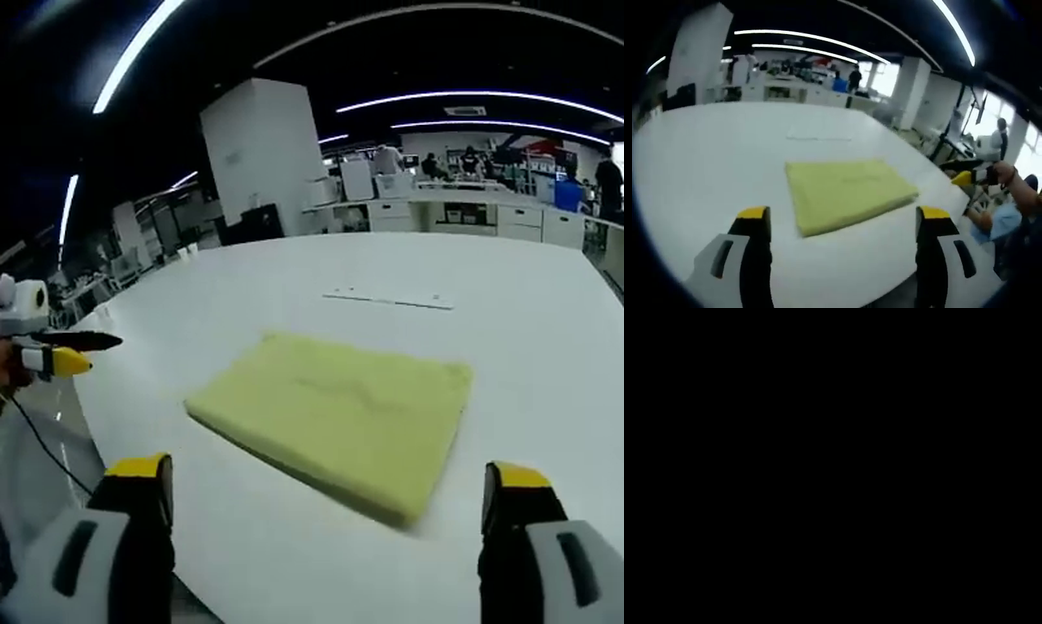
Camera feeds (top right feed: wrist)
So how far is the folded yellow garment at (848, 192) from point (780, 248)? Reply in plain English.
Answer: ~8.7 inches
Is the camera more than 30 inches away from the folded yellow garment at (848, 192)? Write 1 for yes and 0 for no.
Answer: 0
Estimate depth: point (780, 248). Reply in plain English.
Answer: I'd estimate 7.3 inches.
How far does point (771, 44) lie from the point of view of this shot? Reply in plain English.
Answer: Roughly 147.9 inches.
Who's farther from the camera here, point (897, 215) or point (873, 267)? Reply in plain English.
Answer: Farther: point (897, 215)
Looking at this photo, what's the depth of point (817, 166)? Reply in plain English.
Answer: That's 16.4 inches.
Is point (883, 190) nearer to the camera than point (925, 74), or the other way round? Reply in plain English.
Answer: It's point (883, 190).
